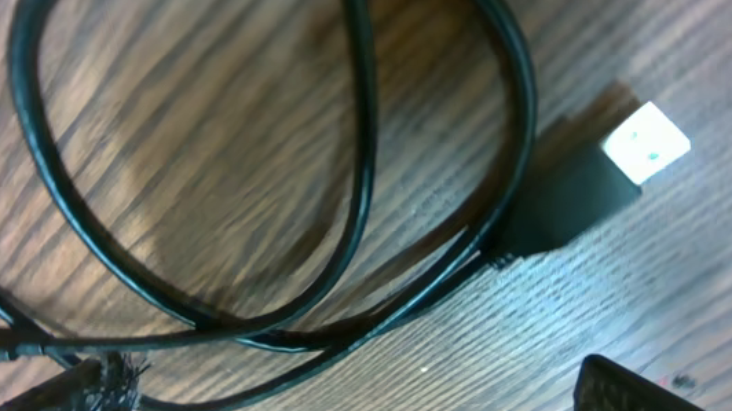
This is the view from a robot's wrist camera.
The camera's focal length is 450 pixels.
camera-to-surface at column 244, row 101 distance: 10.3cm
spatial distance the surface at column 242, row 22 to the surface at column 244, row 101: 1.7cm
camera range to the surface at column 242, row 22: 9.5cm
estimated 3D distance, the surface at column 612, row 30 to the surface at column 721, row 208: 5.5cm
